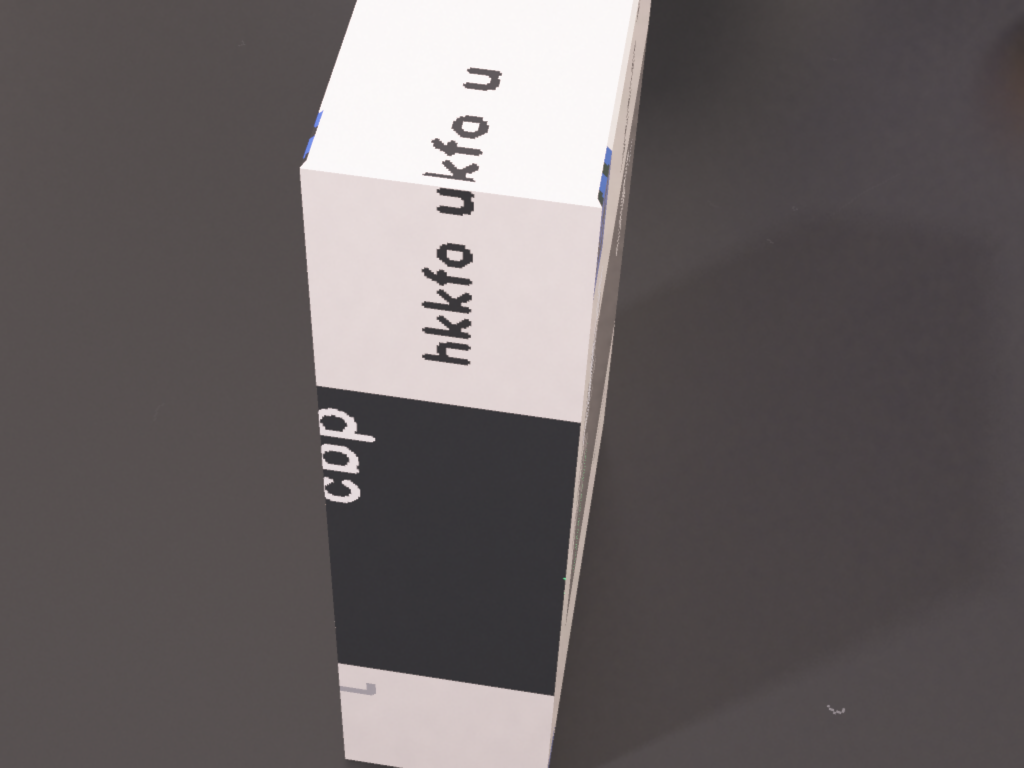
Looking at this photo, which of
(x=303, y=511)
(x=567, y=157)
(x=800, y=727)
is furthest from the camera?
(x=303, y=511)

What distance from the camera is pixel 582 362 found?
257mm

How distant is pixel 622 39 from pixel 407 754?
0.160 metres

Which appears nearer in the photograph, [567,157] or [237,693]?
[567,157]

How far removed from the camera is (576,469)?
0.276 metres

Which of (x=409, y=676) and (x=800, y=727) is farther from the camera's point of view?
(x=800, y=727)

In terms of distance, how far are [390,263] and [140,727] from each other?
6.06 inches

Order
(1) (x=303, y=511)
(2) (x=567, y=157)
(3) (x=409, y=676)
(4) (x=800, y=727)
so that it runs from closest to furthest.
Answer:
1. (2) (x=567, y=157)
2. (3) (x=409, y=676)
3. (4) (x=800, y=727)
4. (1) (x=303, y=511)

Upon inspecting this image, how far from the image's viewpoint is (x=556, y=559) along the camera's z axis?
29.5 centimetres

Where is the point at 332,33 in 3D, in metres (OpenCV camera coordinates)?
(-0.051, -0.099, 0.507)

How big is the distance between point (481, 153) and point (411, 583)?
95mm

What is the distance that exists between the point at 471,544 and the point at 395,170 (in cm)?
8.1

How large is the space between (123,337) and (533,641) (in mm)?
161

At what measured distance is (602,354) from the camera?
33.1 cm

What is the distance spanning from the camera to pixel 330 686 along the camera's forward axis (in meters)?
0.369

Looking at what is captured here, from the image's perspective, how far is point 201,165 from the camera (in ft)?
1.542

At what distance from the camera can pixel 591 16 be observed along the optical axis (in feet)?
0.849

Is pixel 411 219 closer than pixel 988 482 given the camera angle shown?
Yes

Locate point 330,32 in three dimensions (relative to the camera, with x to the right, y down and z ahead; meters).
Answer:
(-0.051, -0.099, 0.507)

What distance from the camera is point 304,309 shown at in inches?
17.24

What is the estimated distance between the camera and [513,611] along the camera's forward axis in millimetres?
309

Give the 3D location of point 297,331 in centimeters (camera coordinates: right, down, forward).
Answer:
(-5.2, -1.3, 43.3)

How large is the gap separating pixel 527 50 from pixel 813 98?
25.7 centimetres
